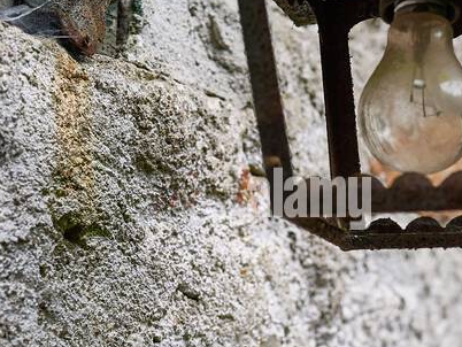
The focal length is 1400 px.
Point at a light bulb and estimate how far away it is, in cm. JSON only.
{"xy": [418, 95], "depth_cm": 67.6}
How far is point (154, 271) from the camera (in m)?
0.80
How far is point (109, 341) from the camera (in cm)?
75.3
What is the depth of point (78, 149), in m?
0.73
